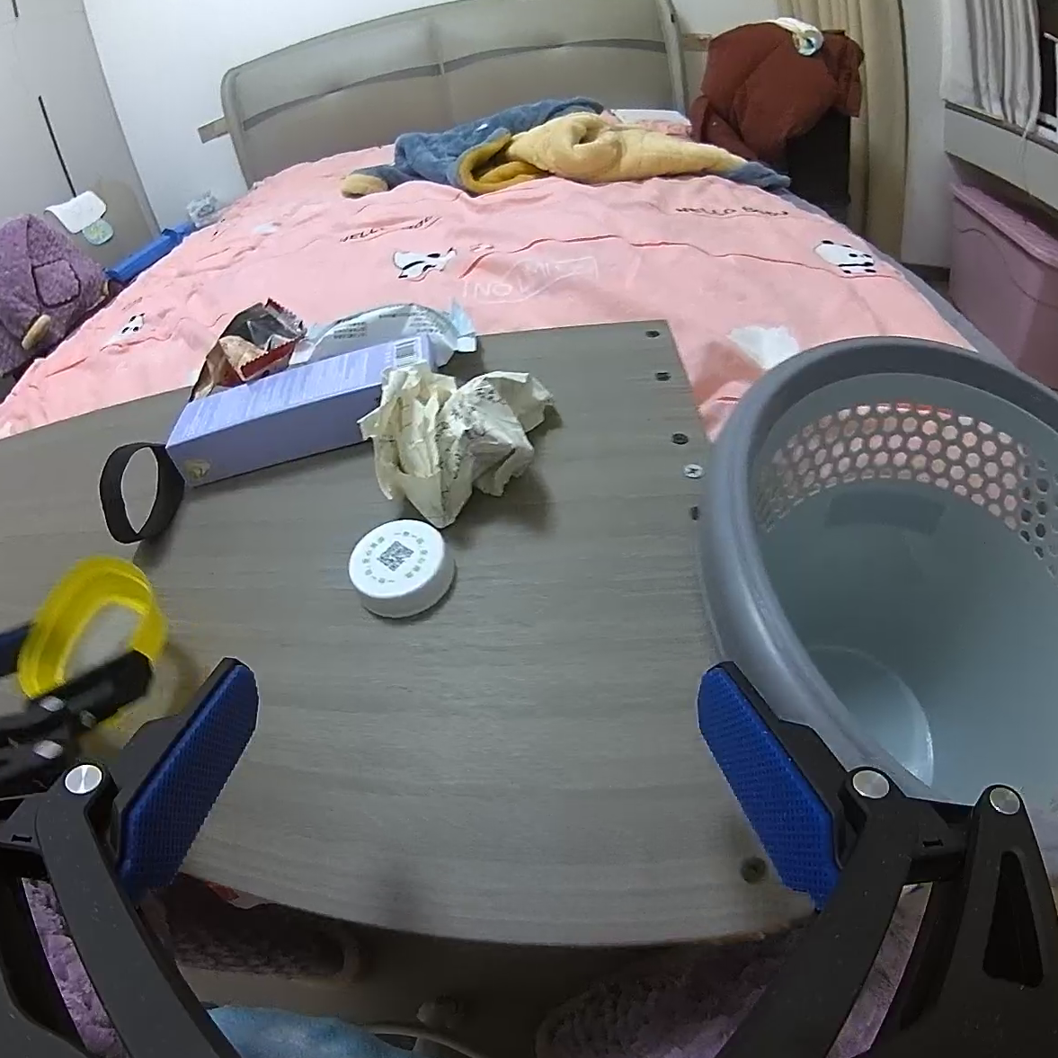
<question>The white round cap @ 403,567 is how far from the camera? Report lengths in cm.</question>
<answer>20.0 cm.</answer>
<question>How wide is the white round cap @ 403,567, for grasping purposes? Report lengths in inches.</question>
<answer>1.5 in.</answer>
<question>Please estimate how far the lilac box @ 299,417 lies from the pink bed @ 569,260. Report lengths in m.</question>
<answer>0.368 m.</answer>
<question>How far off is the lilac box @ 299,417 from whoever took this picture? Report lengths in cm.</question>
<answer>26.4 cm.</answer>
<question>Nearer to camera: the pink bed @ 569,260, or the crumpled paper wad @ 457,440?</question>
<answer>The crumpled paper wad.</answer>
